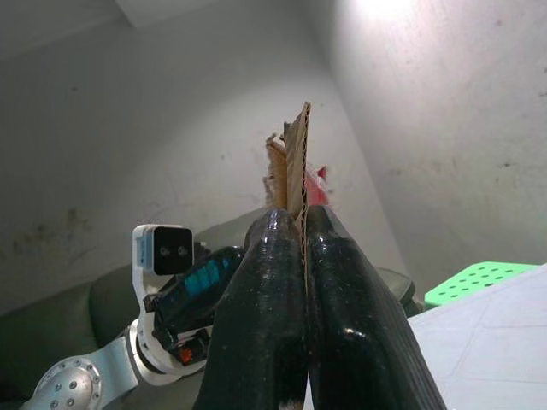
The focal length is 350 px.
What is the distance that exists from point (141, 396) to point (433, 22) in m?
1.175

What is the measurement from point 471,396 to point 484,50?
87.9cm

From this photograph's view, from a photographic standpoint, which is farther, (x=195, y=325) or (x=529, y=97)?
(x=529, y=97)

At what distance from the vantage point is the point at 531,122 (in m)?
0.876

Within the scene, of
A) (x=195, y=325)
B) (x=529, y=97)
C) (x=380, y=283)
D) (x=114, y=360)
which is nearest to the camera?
(x=380, y=283)

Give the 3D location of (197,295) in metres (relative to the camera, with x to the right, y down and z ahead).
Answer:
(-0.047, 0.060, 0.219)

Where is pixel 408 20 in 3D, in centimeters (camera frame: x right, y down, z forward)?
(44.6, -59.4, 113.6)

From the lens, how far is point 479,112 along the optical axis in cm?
100.9

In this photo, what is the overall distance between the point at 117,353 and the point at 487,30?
1.061m

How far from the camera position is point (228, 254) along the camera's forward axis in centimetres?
21.2

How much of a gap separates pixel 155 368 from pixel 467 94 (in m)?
1.100

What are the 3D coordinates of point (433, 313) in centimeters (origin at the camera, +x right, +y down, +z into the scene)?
(27.4, 19.3, 58.8)

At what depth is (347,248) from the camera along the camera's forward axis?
7.0cm

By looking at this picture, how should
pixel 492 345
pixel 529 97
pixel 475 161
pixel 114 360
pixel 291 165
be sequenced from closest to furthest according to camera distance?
pixel 291 165 < pixel 114 360 < pixel 492 345 < pixel 529 97 < pixel 475 161

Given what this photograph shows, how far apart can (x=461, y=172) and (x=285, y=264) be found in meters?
1.309

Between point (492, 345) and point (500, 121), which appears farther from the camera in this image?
point (500, 121)

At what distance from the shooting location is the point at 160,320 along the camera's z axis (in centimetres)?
24.2

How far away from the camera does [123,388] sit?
0.930ft

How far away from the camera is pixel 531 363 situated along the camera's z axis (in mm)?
397

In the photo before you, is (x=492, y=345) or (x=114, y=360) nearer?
(x=114, y=360)

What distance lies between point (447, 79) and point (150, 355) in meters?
1.141

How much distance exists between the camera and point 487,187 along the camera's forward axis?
1096 millimetres

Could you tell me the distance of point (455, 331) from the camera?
0.512 meters
